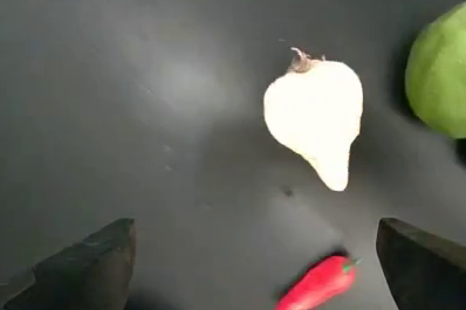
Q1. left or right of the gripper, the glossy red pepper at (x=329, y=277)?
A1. Right

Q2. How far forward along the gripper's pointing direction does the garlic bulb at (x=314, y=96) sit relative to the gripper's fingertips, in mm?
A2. 62 millimeters

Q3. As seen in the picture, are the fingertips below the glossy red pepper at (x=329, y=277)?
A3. No

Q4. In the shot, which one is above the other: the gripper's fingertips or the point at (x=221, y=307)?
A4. The gripper's fingertips

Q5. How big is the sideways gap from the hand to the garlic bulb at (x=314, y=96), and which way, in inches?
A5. 1.0 inches to the right

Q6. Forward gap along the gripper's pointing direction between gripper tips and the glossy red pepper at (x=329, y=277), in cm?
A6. 6.5 centimeters

